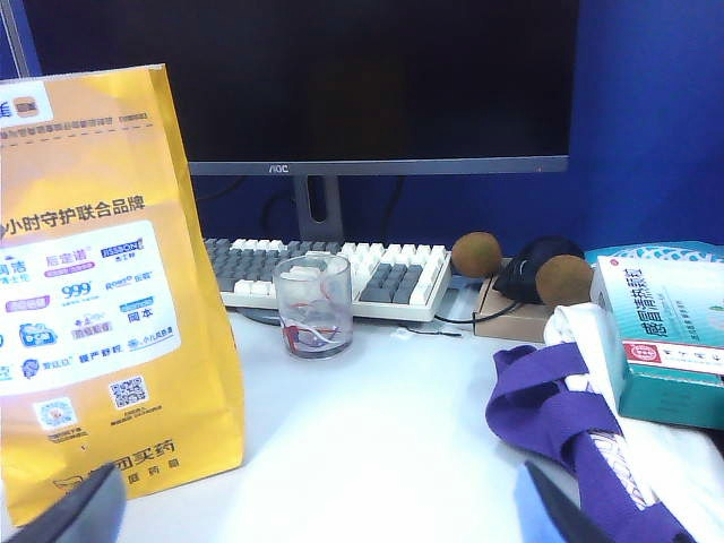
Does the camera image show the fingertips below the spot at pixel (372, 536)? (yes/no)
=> no
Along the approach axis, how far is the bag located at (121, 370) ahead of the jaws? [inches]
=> 6.8 inches
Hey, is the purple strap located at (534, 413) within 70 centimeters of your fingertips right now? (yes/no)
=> yes
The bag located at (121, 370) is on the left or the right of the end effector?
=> left
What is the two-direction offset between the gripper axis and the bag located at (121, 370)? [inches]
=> left by 5.8 inches, down by 5.4 inches
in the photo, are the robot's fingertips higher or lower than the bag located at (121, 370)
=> lower
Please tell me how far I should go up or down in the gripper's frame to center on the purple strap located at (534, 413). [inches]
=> down by 7.9 inches
